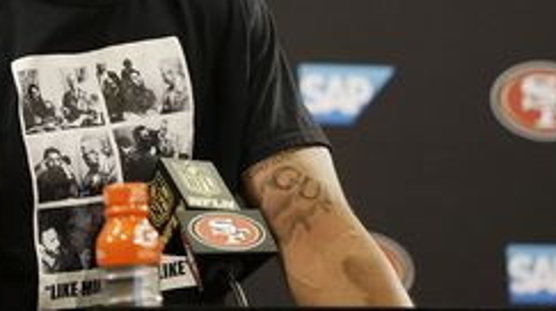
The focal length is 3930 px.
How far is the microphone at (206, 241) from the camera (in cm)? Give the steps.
Edge pixels: (158, 161), (248, 305)
Actual size parallel to the image plane ~ 19.8 cm
Size in pixels = sqrt((248 - 158)**2 + (305 - 161)**2) = 170 px
Depth = focal length * actual size / size in pixels = 3930 * 19.8 / 170 = 457.7 cm
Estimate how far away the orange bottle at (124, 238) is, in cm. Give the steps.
Edge pixels: (128, 182), (128, 307)
Actual size parallel to the image plane ~ 14.3 cm
Size in pixels = 307 - 182 = 125 px
Depth = focal length * actual size / size in pixels = 3930 * 14.3 / 125 = 449.6 cm
